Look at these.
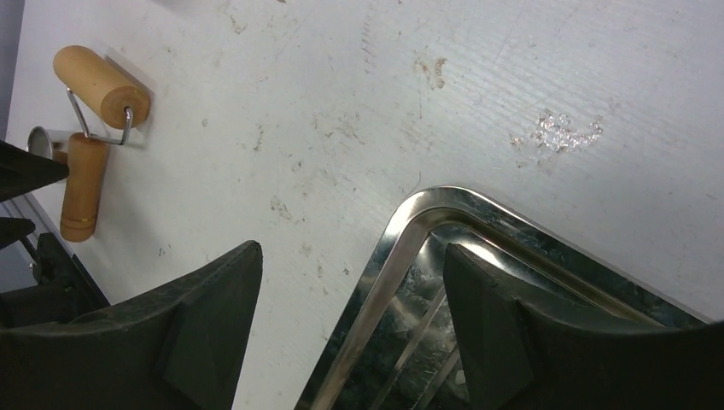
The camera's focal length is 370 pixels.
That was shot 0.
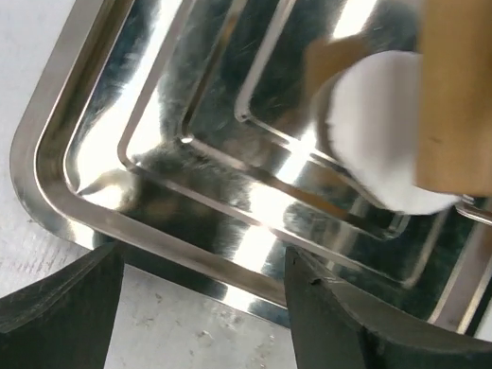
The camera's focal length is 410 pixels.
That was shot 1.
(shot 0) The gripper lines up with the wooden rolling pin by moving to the left.
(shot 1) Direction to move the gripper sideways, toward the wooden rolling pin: right.
